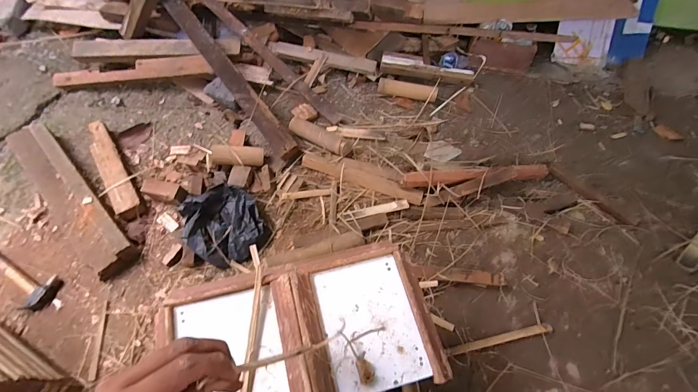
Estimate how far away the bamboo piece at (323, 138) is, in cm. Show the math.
Endpoints: (289, 122), (351, 151)
Physical size ≈ 19.6 cm
Apparent size = √((351 - 289)² + (151 - 122)²) = 68 px
Focal length ≈ 350 px
Depth = focal length · physical size / apparent size = 350 · 19.6 / 68 = 100.9 cm
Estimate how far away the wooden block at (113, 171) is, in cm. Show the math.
Endpoints: (89, 124), (134, 218)
Physical size ≈ 28.6 cm
Apparent size = √((134 - 89)² + (218 - 124)²) = 104 px
Depth = focal length · physical size / apparent size = 350 · 28.6 / 104 = 96.2 cm
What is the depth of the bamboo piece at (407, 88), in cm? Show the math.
Endpoints: (377, 84), (437, 95)
Physical size ≈ 19.4 cm
Apparent size = √((437 - 377)² + (95 - 84)²) = 61 px
Depth = focal length · physical size / apparent size = 350 · 19.4 / 61 = 111.3 cm
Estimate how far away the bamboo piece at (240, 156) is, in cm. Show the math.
Endpoints: (210, 154), (264, 156)
Physical size ≈ 14.6 cm
Apparent size = √((264 - 210)² + (156 - 154)²) = 54 px
Depth = focal length · physical size / apparent size = 350 · 14.6 / 54 = 94.6 cm
